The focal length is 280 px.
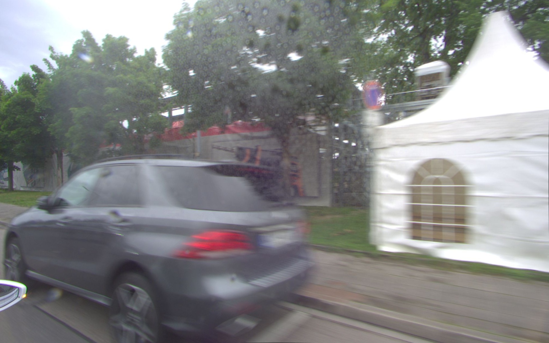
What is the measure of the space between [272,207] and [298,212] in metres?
0.48

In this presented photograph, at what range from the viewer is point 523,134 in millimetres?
4287

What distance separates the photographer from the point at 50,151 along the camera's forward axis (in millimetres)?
19551

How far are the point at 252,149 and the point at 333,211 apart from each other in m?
5.14

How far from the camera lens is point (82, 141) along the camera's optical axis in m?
12.7

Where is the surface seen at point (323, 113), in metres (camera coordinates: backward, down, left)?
(-9.99, -2.17, -1.74)

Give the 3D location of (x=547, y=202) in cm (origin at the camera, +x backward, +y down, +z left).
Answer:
(-413, 36, -400)

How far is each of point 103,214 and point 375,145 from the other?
4.67m

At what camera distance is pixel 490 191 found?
14.8 ft

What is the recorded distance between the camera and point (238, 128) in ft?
45.4

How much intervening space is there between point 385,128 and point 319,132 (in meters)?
6.21

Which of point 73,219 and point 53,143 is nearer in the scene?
point 73,219

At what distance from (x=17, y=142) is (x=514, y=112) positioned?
25.0 m

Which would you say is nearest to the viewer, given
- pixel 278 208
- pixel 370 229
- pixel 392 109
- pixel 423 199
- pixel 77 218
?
pixel 278 208

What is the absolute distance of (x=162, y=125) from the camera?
1308cm

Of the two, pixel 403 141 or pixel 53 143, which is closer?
pixel 403 141

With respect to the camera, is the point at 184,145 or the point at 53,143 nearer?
the point at 184,145

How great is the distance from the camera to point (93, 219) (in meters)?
2.82

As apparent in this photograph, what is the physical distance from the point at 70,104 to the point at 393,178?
14.9 metres

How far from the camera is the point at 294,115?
8.59 meters

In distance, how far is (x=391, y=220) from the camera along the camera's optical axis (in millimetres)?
5364

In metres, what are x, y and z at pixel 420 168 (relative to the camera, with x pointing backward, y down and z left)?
(-4.92, -0.14, -2.56)

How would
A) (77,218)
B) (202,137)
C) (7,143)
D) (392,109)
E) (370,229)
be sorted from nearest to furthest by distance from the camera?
(77,218) → (370,229) → (392,109) → (202,137) → (7,143)
